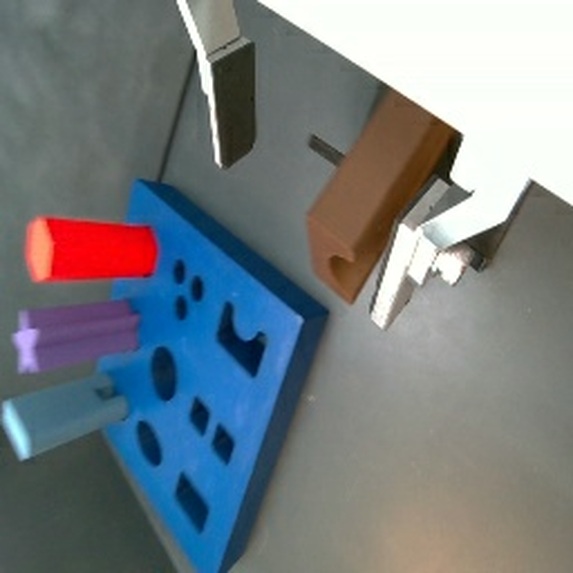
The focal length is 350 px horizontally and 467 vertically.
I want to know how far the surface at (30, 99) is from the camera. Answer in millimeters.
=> Roughly 363mm
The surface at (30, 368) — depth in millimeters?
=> Roughly 302mm
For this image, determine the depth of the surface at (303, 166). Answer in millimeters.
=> Roughly 319mm
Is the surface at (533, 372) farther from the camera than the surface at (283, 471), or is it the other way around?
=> The surface at (283, 471)
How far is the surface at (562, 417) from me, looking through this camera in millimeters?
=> Roughly 225mm
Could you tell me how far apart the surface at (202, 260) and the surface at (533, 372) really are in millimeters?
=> Roughly 265mm
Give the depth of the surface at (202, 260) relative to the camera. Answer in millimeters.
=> Roughly 323mm
